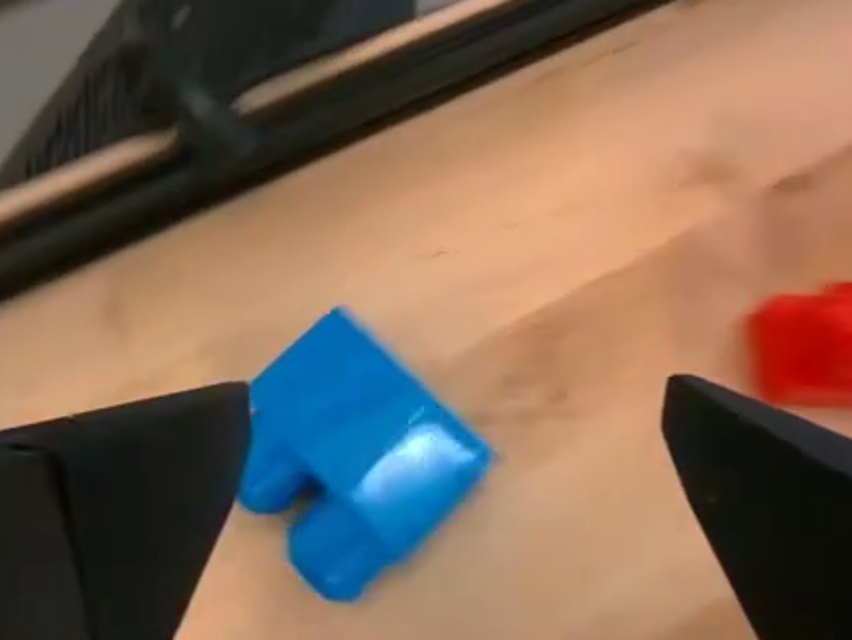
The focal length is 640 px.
Which side of the jaws is the blue block near (352, 452) on in the picture, left or right?
Answer:
Left
gripper goes 2cm forward, fingertips short of the blue block near (352, 452)? Reply YES or NO.
Answer:
YES
